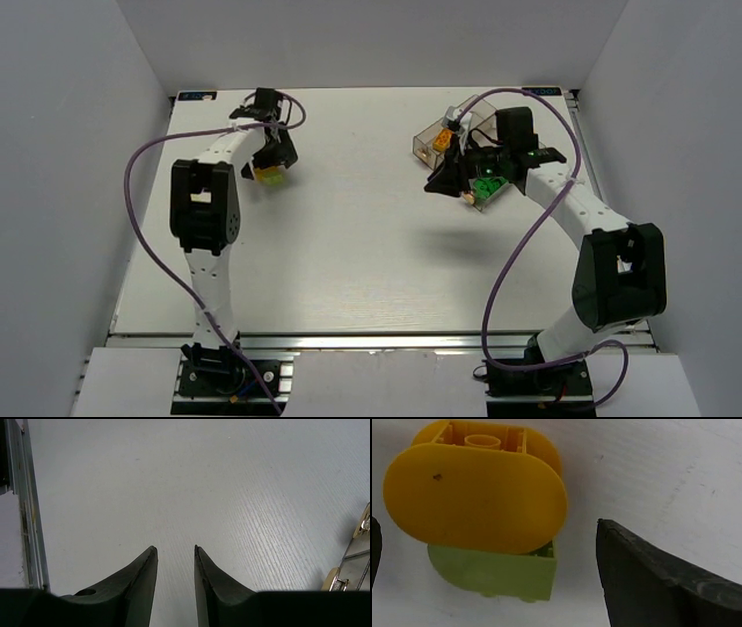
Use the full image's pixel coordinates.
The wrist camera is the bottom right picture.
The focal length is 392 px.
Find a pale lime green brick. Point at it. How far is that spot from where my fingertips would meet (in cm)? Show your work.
Where the fingertips would meet: at (487, 527), depth ≈ 14.9 cm
Pale lime green brick: at (493, 571), depth ≈ 14.5 cm
Forward = object depth − fingertip depth = 14.5 − 14.9 = -0.4 cm
Right of the fingertips ≈ 0.3 cm
Down from the fingertips ≈ 1.6 cm
Straight-line distance = √(forward² + right² + down²) = √((-0.4)² + 0.3² + 1.6²) = 1.7 cm
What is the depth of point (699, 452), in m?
0.152
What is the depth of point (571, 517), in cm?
16.8
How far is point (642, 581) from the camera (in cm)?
10.0
